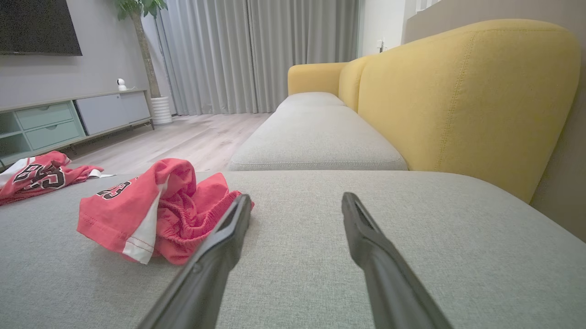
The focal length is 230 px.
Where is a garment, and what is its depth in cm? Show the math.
Pixel: (153, 216)
Opposite edges: (117, 252), (188, 161)
Size in the image = √((188 - 117)² + (252 - 161)²) = 115 px
Real size ≈ 11.8 cm
Distance from the camera = focal length · real size / size in the image = 230 · 11.8 / 115 = 23.6 cm
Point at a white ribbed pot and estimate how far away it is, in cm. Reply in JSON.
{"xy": [161, 112], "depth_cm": 311.3}
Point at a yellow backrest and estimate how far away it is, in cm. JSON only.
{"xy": [467, 90], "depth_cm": 49.4}
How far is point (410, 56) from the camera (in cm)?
73.3
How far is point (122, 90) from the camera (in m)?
2.366
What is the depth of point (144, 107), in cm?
271.8
